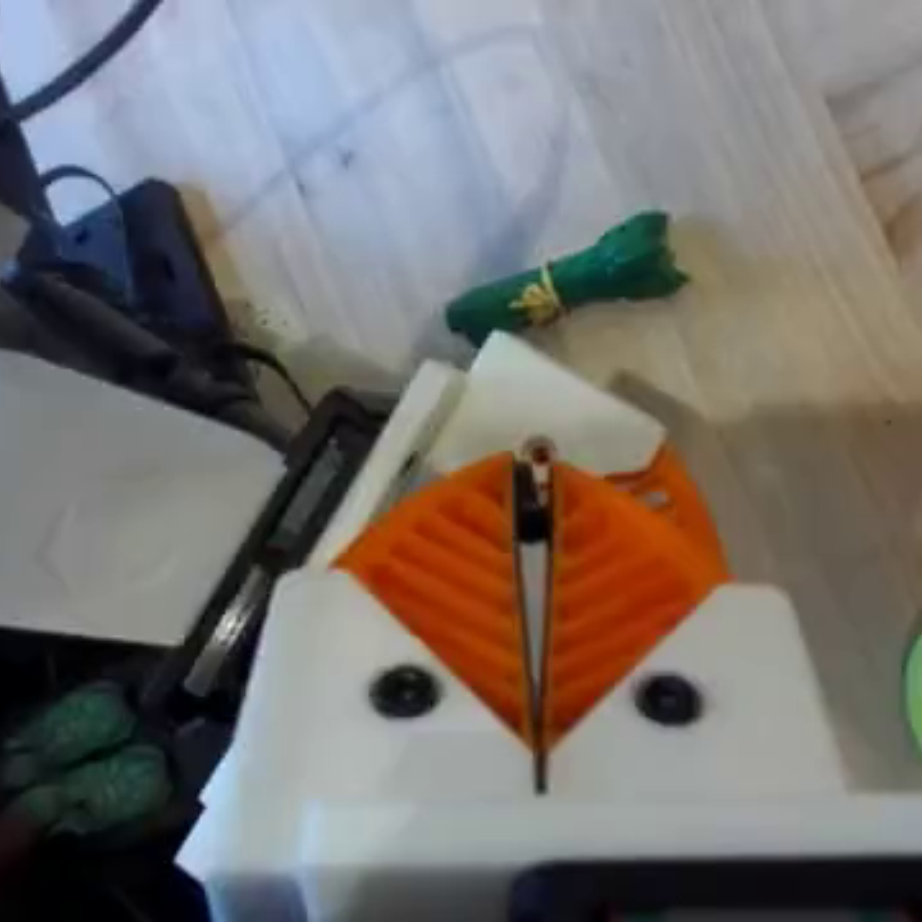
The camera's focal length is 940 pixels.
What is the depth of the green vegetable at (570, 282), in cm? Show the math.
True size: about 9.9 cm
Edge pixels: (446, 324), (669, 249)
Size in pixels = sqrt((669 - 446)^2 + (324 - 249)^2) = 235 px
Distance = focal length * true size / size in pixels = 940 * 9.9 / 235 = 39.6 cm
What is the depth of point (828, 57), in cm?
38.1
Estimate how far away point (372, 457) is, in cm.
23.5
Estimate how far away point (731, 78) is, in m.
0.392
